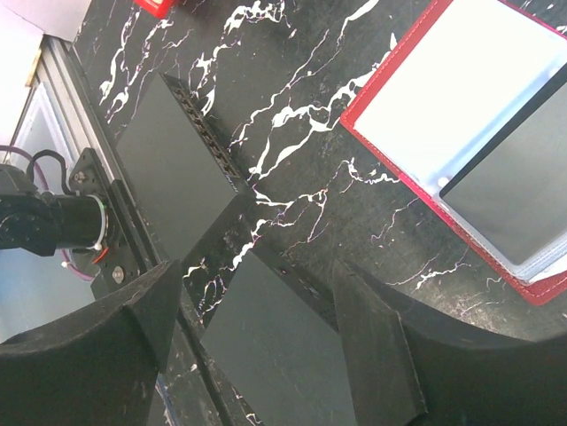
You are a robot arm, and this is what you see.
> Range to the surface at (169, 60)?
0.387 m
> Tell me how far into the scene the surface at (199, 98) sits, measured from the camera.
0.359 m
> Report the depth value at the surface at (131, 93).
0.428 m
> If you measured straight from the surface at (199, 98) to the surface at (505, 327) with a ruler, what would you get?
0.300 m
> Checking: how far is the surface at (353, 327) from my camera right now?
0.117 m
